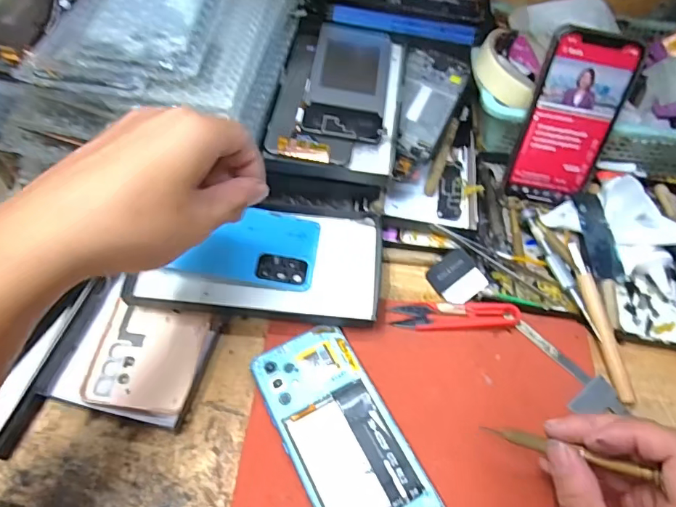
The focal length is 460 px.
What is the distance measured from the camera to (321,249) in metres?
0.38

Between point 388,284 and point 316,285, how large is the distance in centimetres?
6.5

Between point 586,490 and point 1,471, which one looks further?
point 1,471

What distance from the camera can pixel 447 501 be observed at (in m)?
0.29

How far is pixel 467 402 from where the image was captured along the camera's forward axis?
329 mm

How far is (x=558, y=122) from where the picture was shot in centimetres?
39.2

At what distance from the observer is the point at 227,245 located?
369mm

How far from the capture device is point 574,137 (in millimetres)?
395

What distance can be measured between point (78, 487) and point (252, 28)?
339 mm

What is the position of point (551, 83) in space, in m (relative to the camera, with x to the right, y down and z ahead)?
(0.175, -0.139, 0.377)

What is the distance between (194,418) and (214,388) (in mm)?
24

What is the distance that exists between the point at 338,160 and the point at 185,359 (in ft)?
0.63

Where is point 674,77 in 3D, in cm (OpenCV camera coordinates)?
(33.7, -17.7, 46.0)

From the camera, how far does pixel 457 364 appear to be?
34.5cm

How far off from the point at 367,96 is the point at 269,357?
0.774ft

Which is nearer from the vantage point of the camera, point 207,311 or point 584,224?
point 207,311

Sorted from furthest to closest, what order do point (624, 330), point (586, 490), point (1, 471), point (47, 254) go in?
point (624, 330) > point (1, 471) > point (586, 490) > point (47, 254)

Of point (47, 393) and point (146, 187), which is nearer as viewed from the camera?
point (146, 187)

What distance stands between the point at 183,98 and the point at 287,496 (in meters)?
0.27

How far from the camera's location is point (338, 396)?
324 mm

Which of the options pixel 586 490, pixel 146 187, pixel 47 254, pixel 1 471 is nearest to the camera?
pixel 47 254

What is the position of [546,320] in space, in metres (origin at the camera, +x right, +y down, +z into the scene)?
(0.166, 0.054, 0.367)

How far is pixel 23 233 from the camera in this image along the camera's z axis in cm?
18.9
